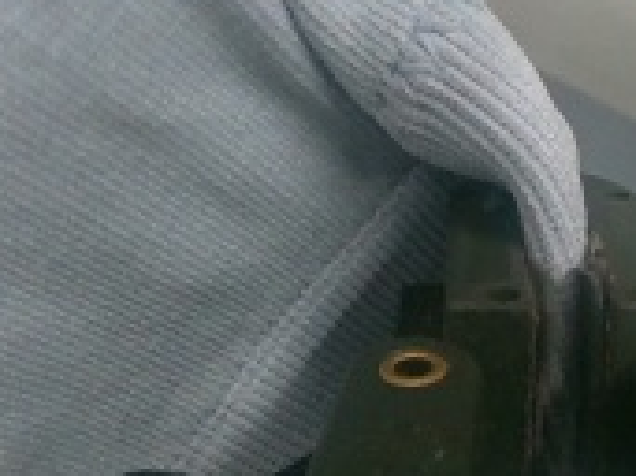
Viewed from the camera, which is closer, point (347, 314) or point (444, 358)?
point (444, 358)

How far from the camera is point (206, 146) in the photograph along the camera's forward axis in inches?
5.60

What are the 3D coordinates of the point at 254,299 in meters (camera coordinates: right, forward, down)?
(-0.010, 0.143, 0.010)

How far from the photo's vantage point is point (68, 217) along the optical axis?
0.468 feet

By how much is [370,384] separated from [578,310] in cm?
3.1

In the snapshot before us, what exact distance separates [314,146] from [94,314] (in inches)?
1.79

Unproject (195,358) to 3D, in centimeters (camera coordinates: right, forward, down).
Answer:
(-2.0, 14.2, 2.0)

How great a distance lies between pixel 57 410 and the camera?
0.14 meters

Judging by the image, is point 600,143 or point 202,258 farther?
point 600,143

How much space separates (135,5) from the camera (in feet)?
0.48

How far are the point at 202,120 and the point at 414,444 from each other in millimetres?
91

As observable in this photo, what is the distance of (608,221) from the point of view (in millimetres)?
97

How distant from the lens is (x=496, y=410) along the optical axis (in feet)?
0.26

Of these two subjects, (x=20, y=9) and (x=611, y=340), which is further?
(x=20, y=9)

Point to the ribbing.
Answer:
(455, 87)

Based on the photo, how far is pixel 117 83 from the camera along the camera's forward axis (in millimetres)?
144

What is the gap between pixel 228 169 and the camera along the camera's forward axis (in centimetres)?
14.2
